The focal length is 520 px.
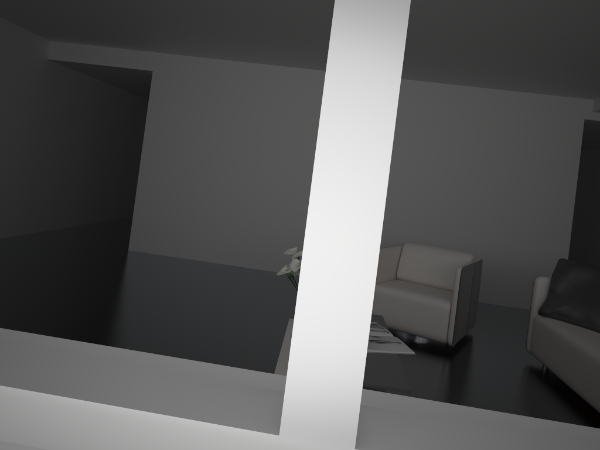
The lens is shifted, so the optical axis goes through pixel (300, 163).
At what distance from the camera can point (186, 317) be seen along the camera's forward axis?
398 centimetres

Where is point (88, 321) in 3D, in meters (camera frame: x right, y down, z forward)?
(-1.48, 1.11, 3.61)

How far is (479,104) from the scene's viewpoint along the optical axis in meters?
6.09

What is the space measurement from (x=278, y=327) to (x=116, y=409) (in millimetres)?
3624

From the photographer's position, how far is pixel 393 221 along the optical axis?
6134mm

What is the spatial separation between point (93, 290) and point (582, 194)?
8.04m

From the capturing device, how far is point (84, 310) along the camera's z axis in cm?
385

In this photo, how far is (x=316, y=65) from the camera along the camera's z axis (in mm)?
6070

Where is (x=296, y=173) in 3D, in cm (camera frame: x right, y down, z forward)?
(-5, 12, 626)

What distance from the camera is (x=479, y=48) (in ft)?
14.8

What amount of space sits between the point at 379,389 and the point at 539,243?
377cm

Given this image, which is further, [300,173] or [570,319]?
[300,173]

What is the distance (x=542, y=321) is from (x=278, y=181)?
11.0 ft

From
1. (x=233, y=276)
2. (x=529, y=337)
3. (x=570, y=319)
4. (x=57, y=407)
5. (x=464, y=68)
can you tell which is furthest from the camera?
(x=233, y=276)

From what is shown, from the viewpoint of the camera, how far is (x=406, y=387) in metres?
2.33

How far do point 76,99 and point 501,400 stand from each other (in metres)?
6.59

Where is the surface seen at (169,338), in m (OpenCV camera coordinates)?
(-0.88, 1.18, 3.47)

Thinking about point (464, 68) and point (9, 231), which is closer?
point (464, 68)

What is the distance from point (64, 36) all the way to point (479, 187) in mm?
5272

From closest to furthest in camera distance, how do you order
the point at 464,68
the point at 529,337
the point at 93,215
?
the point at 529,337, the point at 464,68, the point at 93,215

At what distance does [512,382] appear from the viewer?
3.47m

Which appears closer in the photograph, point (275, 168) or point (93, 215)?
point (275, 168)

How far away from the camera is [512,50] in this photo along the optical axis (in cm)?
444
